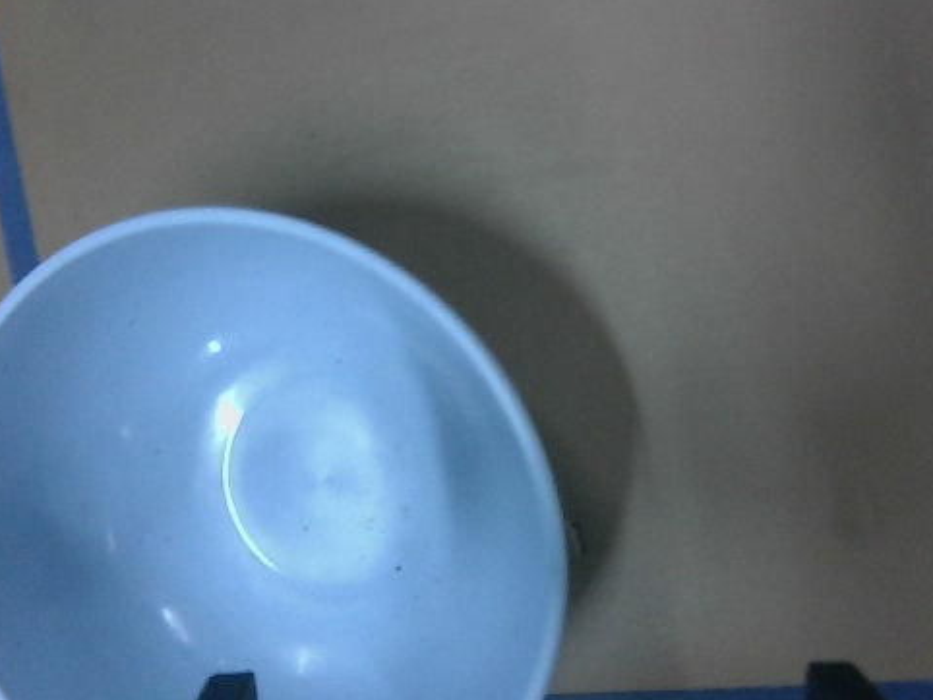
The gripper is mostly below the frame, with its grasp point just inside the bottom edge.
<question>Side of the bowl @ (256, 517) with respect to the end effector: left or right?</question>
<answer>left</answer>
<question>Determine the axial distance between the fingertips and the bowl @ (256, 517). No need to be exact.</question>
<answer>It's 7 cm.</answer>
